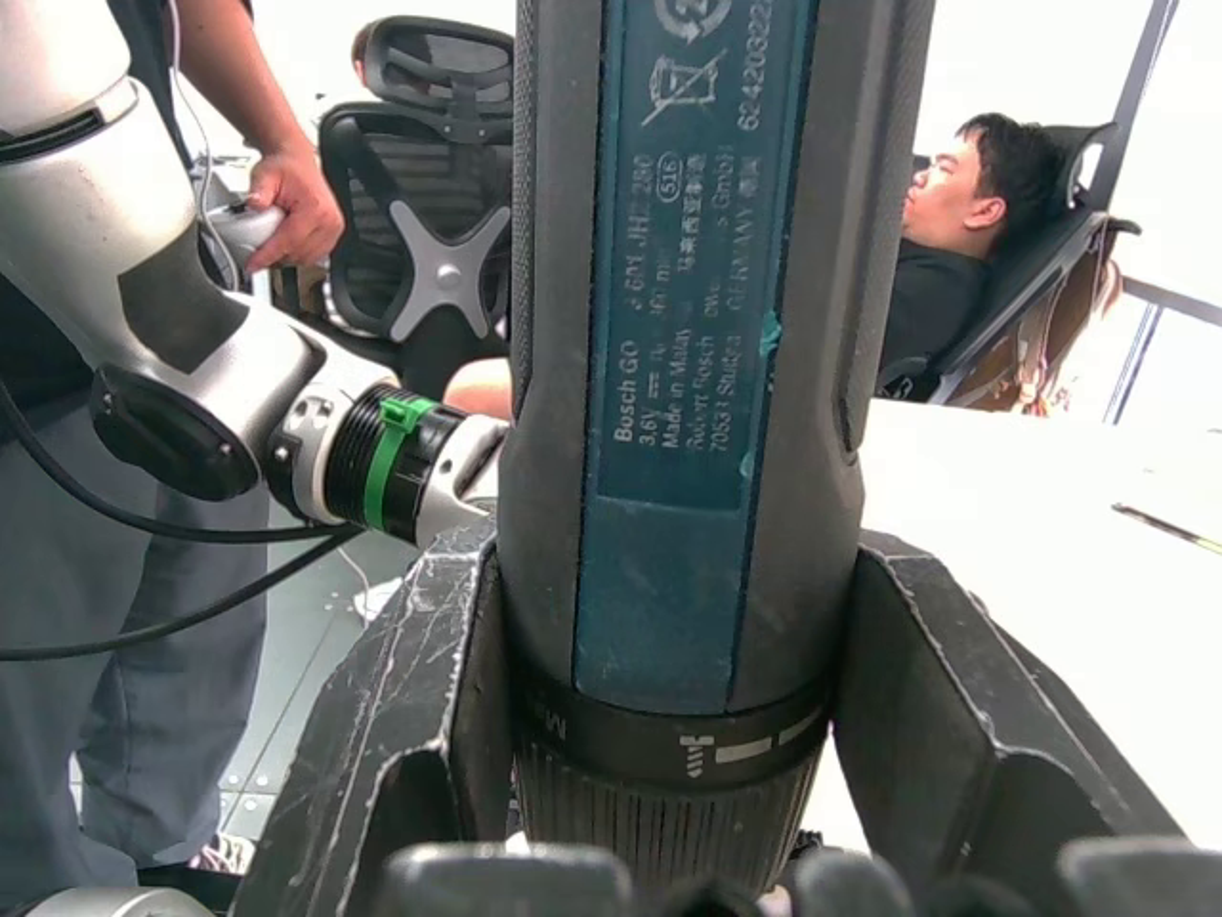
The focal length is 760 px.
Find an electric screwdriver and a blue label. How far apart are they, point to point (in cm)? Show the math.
Electric screwdriver: at (715, 151), depth ≈ 5.8 cm
Blue label: at (707, 75), depth ≈ 5.7 cm
Offset across the image ≈ 0.5 cm
Depth offset = 5.8 - 5.7 = 0.1 cm
Straight-line distance = √(offset across the image² + depth offset²) = √(0.5² + 0.1²) = 0.5 cm
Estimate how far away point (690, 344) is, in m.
0.062
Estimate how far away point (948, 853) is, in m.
0.061
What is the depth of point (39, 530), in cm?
49.9
